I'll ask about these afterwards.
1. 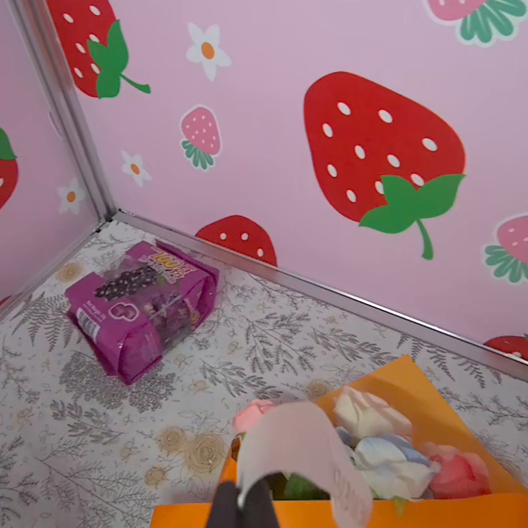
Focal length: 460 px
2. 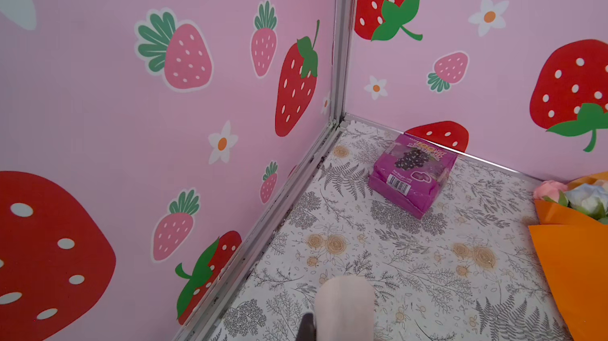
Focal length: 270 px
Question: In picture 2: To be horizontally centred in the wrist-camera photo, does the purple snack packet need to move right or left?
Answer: Left

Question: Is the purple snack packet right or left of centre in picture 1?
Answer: Left

